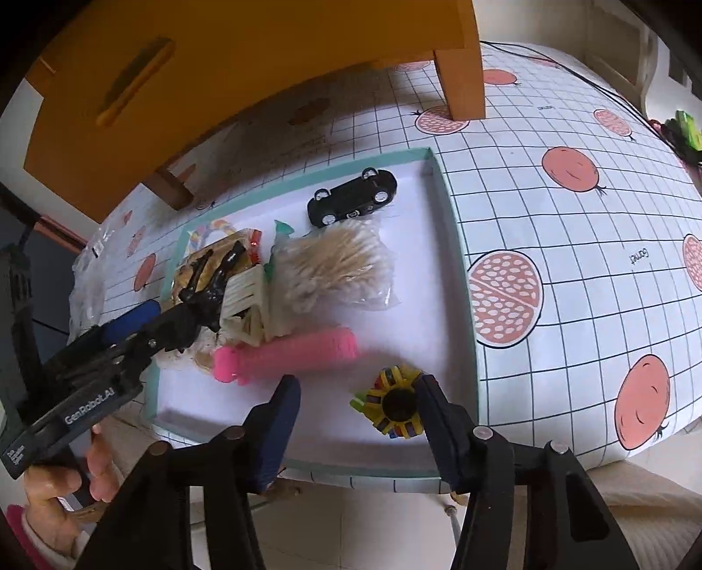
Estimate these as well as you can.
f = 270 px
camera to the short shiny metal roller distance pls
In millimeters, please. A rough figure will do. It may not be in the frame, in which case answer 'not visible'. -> not visible
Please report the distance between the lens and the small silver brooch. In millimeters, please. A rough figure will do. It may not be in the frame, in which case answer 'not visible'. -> not visible
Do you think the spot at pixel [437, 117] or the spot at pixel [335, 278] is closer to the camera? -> the spot at pixel [335, 278]
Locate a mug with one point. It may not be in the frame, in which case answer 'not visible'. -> not visible
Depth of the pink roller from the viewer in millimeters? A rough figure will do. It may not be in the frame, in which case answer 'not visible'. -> 163 mm
